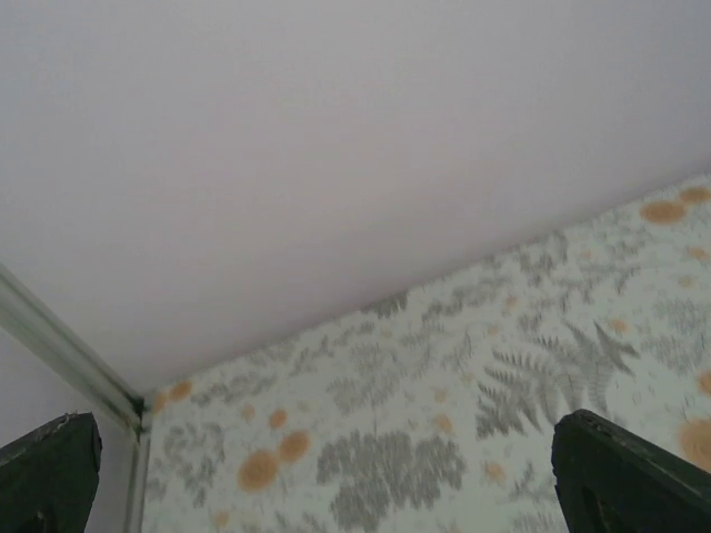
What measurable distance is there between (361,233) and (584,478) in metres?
0.43

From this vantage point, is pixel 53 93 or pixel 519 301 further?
pixel 519 301

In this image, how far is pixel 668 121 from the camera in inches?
20.22

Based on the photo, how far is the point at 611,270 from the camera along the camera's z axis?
1.638 ft

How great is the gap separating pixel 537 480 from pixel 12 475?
15.22 inches

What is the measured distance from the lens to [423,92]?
0.43 meters

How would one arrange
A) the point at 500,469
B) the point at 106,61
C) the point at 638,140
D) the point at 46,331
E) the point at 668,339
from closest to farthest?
the point at 106,61
the point at 500,469
the point at 668,339
the point at 46,331
the point at 638,140

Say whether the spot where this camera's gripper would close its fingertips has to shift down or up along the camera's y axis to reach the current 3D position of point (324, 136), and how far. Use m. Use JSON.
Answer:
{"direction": "up", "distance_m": 0.151}

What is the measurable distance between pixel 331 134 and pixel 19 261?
320mm

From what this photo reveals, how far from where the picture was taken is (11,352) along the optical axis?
0.43 metres

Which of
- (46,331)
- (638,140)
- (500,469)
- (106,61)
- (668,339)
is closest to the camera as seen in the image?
(106,61)

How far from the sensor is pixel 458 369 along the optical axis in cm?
46.7

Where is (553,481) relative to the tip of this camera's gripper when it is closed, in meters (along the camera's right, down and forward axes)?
(0.154, 0.127, 0.278)

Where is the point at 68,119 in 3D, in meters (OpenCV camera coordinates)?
(-0.230, -0.118, 0.365)

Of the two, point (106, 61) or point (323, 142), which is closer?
point (106, 61)

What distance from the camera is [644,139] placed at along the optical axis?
52.1cm

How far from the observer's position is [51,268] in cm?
44.4

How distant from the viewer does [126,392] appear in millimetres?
564

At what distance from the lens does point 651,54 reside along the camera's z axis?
1.512 feet

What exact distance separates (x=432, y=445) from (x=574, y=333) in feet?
0.55

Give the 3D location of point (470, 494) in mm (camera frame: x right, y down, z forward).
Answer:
(89, 178, 383)

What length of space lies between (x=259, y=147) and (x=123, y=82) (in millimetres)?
119

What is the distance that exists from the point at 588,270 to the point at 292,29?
14.49 inches

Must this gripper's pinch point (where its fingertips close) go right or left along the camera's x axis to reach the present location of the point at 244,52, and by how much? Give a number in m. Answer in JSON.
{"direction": "left", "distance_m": 0.081}

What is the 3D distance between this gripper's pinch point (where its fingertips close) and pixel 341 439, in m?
0.37

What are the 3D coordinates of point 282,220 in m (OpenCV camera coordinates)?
(-0.073, -0.046, 0.474)

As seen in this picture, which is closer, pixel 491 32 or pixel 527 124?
pixel 491 32
